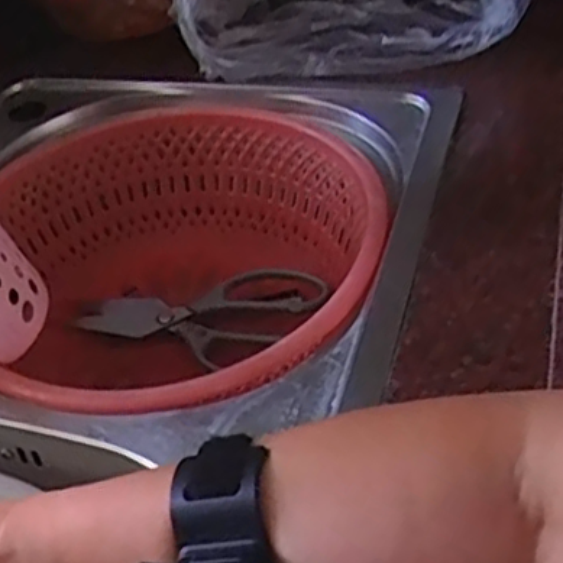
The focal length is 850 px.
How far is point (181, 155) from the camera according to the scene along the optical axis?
712 mm

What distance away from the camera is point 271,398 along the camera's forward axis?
1.442 feet

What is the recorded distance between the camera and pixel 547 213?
1.735 feet

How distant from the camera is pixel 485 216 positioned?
21.00 inches

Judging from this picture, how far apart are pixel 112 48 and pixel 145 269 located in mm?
215

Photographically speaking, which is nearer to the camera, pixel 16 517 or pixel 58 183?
pixel 16 517

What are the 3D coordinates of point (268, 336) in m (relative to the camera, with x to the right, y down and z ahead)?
(-0.009, 0.039, 0.604)

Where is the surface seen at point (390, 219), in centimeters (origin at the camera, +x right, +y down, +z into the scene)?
(6.8, -3.9, 54.5)

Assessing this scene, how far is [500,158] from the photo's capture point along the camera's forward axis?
569mm

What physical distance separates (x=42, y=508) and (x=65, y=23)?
22.22 inches

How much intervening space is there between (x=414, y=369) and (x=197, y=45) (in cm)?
37.6

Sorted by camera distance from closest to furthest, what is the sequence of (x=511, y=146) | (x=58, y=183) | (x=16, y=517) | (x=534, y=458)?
(x=534, y=458), (x=16, y=517), (x=511, y=146), (x=58, y=183)

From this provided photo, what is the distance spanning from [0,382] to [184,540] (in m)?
0.20

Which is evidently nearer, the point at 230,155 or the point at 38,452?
the point at 38,452

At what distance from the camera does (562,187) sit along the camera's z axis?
1.816 ft

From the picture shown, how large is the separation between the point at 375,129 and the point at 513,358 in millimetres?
251

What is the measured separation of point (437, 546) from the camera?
311 mm

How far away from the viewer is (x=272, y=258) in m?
0.71

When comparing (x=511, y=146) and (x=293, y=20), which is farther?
(x=293, y=20)

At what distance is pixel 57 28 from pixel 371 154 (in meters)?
0.35

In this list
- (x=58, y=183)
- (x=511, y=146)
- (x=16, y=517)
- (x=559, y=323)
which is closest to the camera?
(x=16, y=517)

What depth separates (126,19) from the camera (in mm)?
762

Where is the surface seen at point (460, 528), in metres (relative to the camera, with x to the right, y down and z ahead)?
(0.063, 0.088, 0.309)
